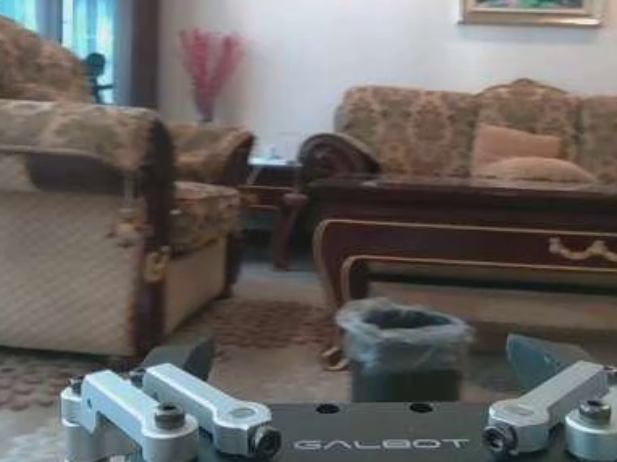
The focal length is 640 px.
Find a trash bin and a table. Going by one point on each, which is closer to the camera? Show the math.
Trash bin: at (402, 351), depth ≈ 113.4 cm
Table: at (583, 241), depth ≈ 162.2 cm
Depths: 113.4 < 162.2
Closer to the camera: trash bin
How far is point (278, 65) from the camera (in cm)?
382.2
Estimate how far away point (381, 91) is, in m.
3.505
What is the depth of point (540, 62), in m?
3.659
